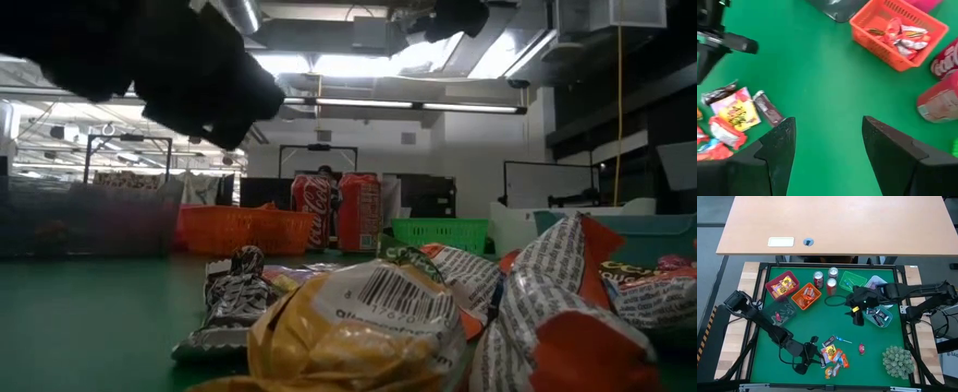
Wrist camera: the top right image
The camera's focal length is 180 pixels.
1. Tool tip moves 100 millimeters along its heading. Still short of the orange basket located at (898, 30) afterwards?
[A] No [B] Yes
[B]
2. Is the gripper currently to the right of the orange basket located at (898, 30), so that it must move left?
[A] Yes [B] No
[B]
